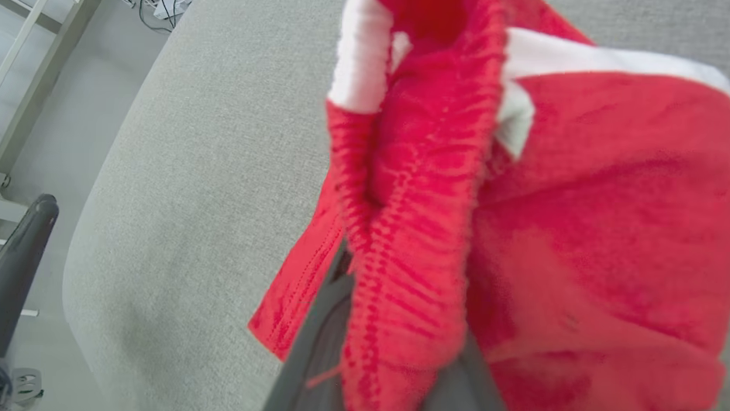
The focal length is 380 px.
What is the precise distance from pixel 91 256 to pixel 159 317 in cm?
17.8

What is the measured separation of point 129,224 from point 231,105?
163mm

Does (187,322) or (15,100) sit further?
(15,100)

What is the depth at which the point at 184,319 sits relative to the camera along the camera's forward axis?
0.27 metres

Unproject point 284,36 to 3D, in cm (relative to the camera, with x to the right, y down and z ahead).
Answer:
(-6.8, -14.2, 32.2)

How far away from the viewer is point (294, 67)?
292mm

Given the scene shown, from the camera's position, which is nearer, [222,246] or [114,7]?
[222,246]

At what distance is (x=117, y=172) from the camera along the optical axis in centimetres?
44.9

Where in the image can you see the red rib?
(406,184)

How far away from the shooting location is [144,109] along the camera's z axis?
0.47 m

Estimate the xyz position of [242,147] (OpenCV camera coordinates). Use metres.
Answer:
(-0.093, -0.044, 0.294)

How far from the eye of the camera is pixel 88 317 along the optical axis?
378 millimetres

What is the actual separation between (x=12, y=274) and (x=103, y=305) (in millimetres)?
185

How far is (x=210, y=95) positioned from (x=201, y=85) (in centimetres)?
3.2

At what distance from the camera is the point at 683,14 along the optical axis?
0.15 meters

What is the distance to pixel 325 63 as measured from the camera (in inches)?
10.67

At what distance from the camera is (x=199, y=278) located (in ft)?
0.91

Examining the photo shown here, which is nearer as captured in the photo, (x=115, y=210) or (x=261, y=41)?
(x=261, y=41)
